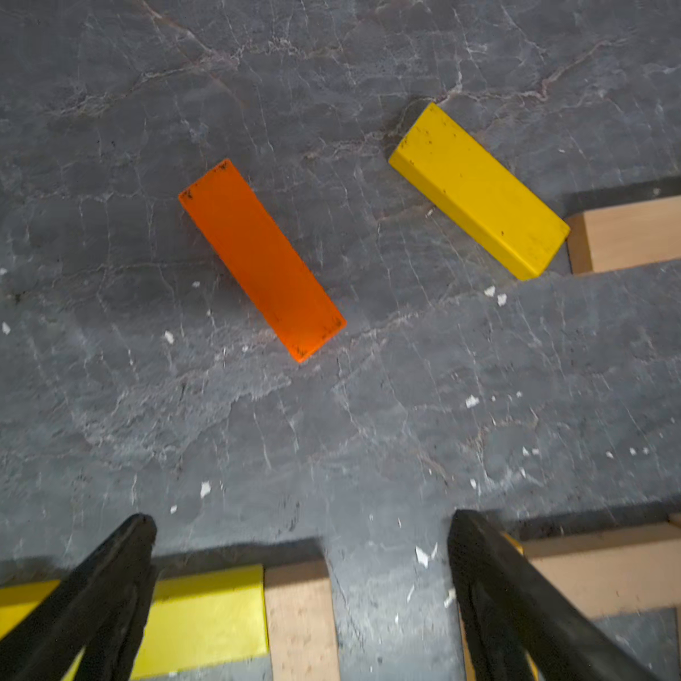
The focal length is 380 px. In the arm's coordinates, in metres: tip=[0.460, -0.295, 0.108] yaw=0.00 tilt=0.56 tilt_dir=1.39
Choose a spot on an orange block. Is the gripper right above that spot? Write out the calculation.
Orange block: at (223, 206)
Going straight down, the gripper lands at: (282, 456)
Offset right in the image ~ -0.028 m
Offset up in the image ~ 0.105 m
Image right, in the arm's axes = (cos(yaw), sin(yaw)) = (cos(0.00), sin(0.00)) = (1.000, 0.000)
Image up, in the arm's axes = (-sin(yaw), cos(yaw)) = (0.000, 1.000)
Move = offset right * image right + offset up * image up = -0.028 * (1.000, 0.000) + 0.105 * (0.000, 1.000) = (-0.028, 0.105) m
Goal = tip + move = (0.460, -0.295) + (-0.028, 0.105) = (0.432, -0.190) m
Distance to move = sqrt((-0.028)**2 + 0.105**2) = 0.109 m
Lined up (within 0.02 m)? 0.109 >= 0.02, so no
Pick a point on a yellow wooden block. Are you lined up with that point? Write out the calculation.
Yellow wooden block: at (208, 613)
Going straight down, the gripper lands at: (282, 456)
Offset right in the image ~ -0.032 m
Offset up in the image ~ -0.058 m
Image right, in the arm's axes = (cos(yaw), sin(yaw)) = (cos(0.00), sin(0.00)) = (1.000, 0.000)
Image up, in the arm's axes = (-sin(yaw), cos(yaw)) = (0.000, 1.000)
Move = offset right * image right + offset up * image up = -0.032 * (1.000, 0.000) + (-0.058) * (0.000, 1.000) = (-0.032, -0.058) m
Goal = tip + move = (0.460, -0.295) + (-0.032, -0.058) = (0.428, -0.353) m
Distance to move = sqrt((-0.032)**2 + (-0.058)**2) = 0.066 m
Lined up (within 0.02 m)? 0.066 >= 0.02, so no
